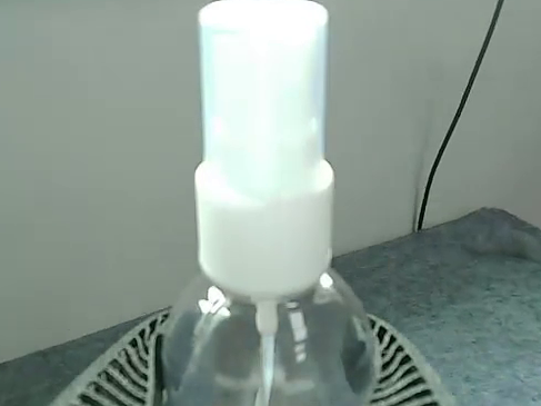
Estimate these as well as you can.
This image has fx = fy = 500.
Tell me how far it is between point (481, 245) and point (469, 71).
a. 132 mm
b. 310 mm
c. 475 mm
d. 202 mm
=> a
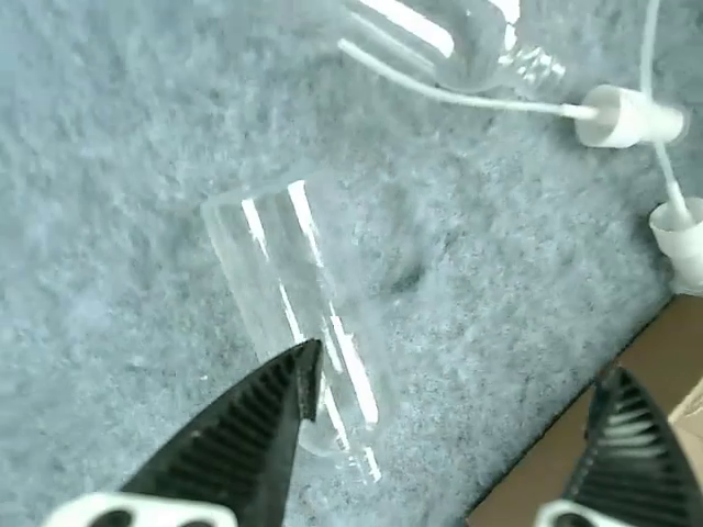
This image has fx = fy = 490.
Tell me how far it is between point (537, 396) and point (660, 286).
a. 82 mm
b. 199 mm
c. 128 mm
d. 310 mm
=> a
